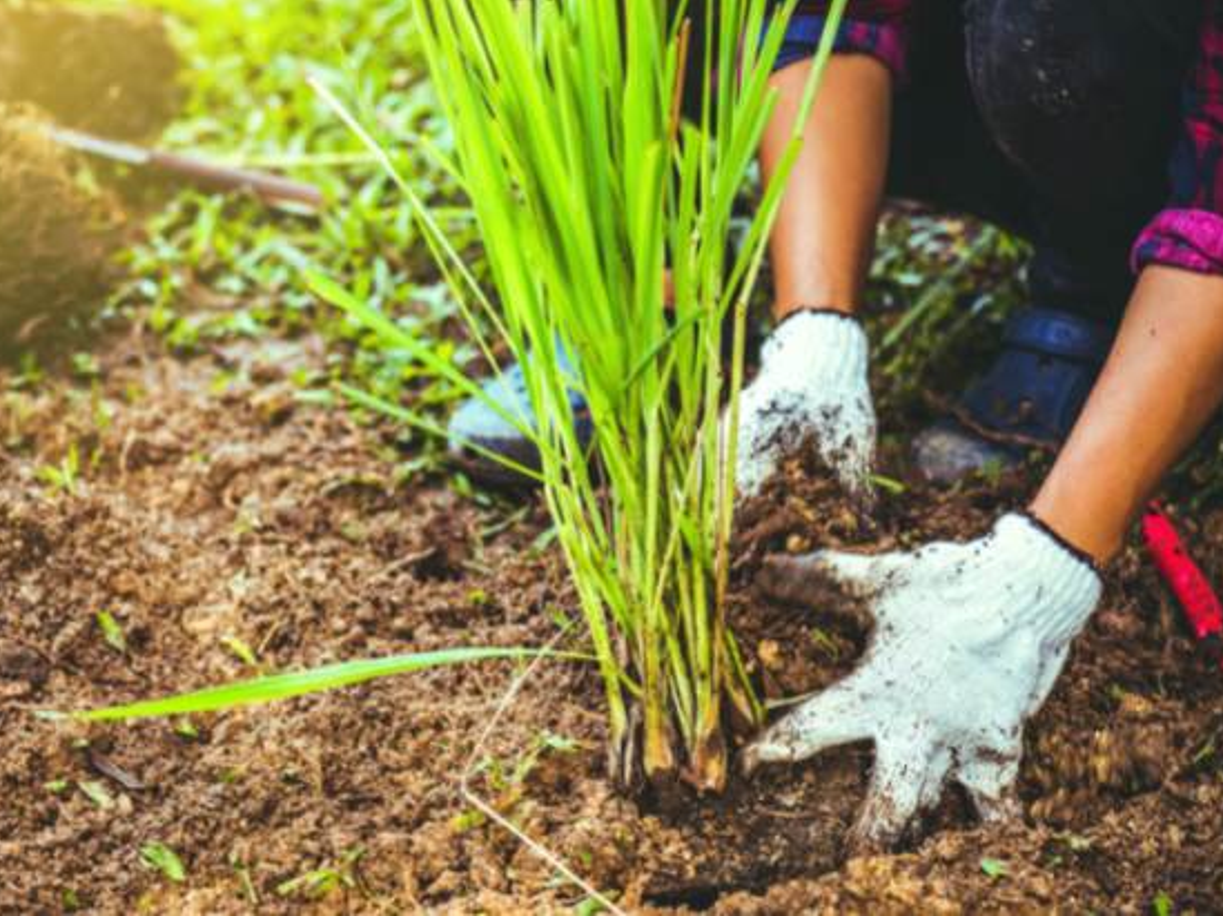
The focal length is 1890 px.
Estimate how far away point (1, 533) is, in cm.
126.2
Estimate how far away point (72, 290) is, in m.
1.62
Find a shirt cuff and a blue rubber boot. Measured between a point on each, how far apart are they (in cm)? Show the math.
Shirt cuff: pixel (845, 41), depth ≈ 128.6 cm
Blue rubber boot: pixel (1019, 395), depth ≈ 134.0 cm
Difference across the image ≈ 27.6 cm
Depth difference = 134.0 − 128.6 = 5.4 cm
Total distance = √(difference across the image² + depth difference²) = √(27.6² + 5.4²) = 28.1 cm
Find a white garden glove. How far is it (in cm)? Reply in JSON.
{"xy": [943, 667], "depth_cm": 107.9}
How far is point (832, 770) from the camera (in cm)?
107.4
